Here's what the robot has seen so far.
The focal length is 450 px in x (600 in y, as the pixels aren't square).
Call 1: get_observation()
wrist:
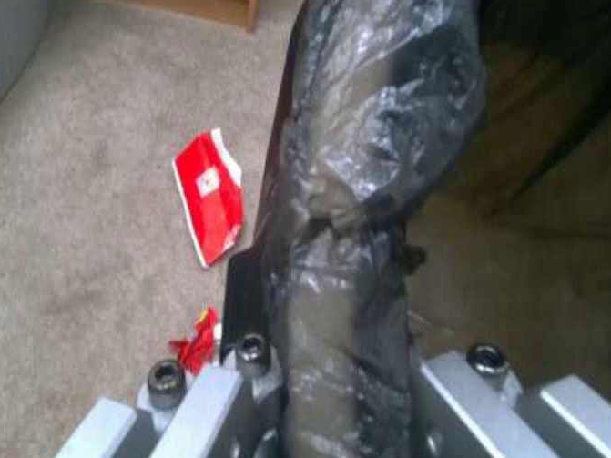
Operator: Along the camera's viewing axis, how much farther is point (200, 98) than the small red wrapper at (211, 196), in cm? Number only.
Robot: 17.1
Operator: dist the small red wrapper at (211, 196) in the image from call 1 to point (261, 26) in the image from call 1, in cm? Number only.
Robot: 47.4
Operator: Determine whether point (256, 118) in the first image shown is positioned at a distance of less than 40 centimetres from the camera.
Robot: no
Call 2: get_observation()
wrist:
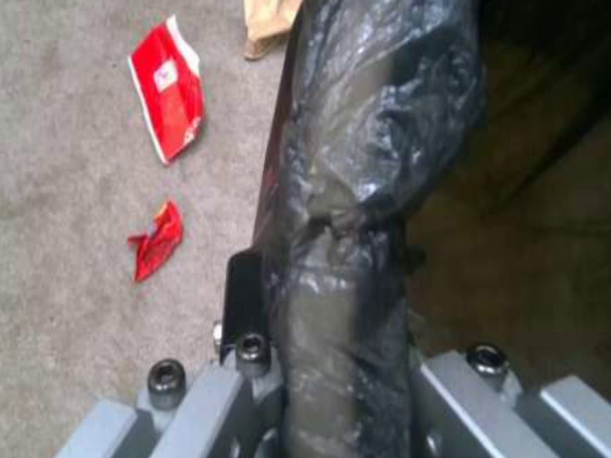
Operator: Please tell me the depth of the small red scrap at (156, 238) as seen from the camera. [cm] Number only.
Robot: 47.6
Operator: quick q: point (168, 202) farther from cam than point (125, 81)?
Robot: no
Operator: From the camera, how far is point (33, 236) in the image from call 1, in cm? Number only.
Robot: 52.1
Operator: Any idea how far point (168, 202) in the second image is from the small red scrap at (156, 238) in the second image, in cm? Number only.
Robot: 3.7
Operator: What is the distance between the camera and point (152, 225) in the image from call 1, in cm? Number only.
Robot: 58.6
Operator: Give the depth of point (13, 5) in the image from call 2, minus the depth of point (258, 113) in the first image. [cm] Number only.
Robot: -17.0
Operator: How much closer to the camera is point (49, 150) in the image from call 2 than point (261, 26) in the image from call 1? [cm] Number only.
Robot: 46.1
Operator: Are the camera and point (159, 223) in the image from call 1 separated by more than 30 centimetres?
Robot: yes
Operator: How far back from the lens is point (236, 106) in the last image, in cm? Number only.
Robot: 61.6
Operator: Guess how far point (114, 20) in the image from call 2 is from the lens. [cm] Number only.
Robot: 64.8
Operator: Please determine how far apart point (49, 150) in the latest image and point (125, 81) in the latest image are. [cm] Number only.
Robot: 13.3
